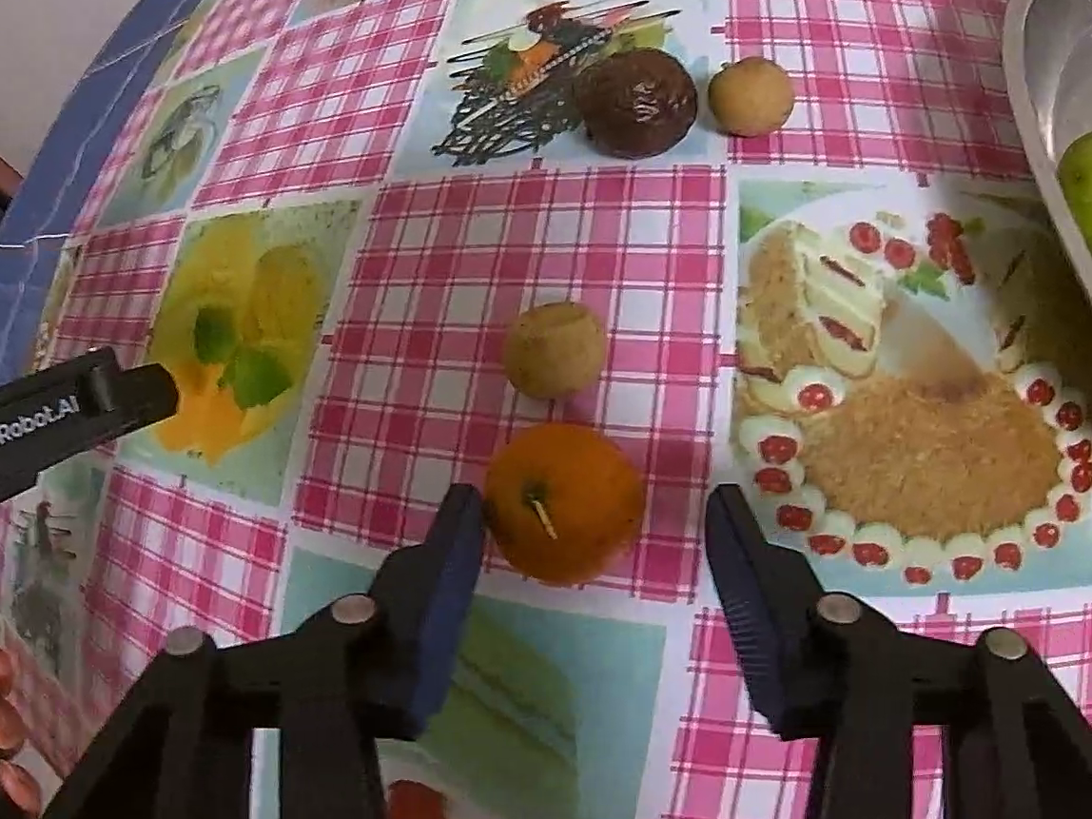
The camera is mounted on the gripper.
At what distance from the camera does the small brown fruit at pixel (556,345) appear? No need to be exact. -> Approx. 14 centimeters
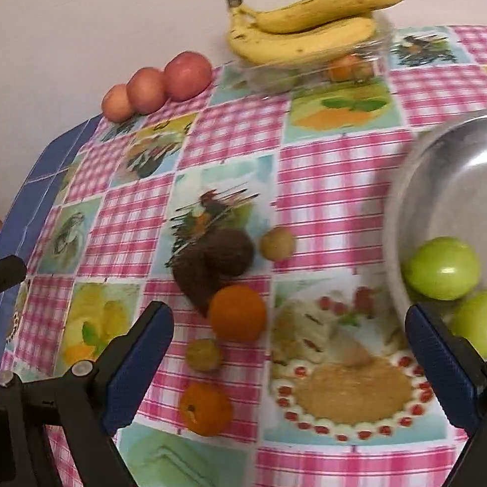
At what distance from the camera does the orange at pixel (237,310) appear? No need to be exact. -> Approx. 19 centimeters
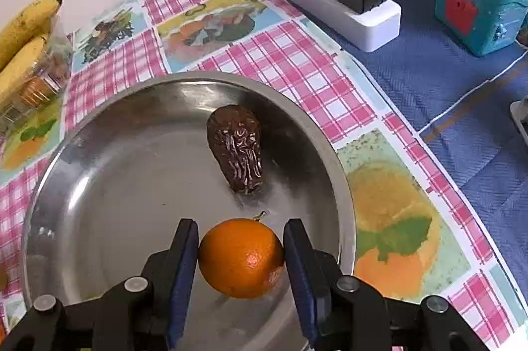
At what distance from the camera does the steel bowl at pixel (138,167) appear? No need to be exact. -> Approx. 23 centimeters
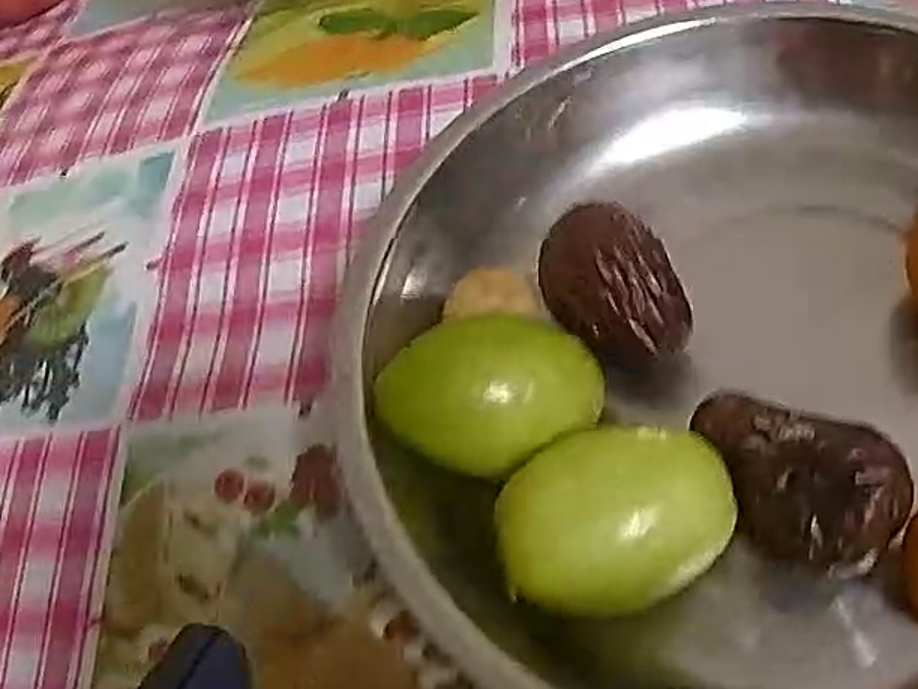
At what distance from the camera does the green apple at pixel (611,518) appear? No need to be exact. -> Approx. 18 centimeters
